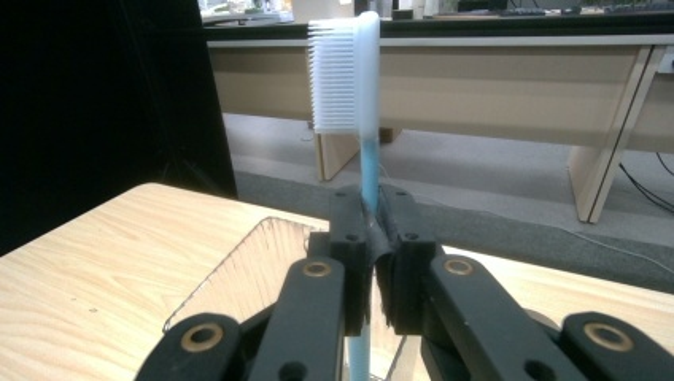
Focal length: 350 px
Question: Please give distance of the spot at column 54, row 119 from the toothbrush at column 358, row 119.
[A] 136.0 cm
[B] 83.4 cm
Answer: A

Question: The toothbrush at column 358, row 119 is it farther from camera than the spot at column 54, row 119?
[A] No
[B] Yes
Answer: A

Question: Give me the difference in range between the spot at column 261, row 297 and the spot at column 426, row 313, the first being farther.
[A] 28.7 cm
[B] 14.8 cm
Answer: B

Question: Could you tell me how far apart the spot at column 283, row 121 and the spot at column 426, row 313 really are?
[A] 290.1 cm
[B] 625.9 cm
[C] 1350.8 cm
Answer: A

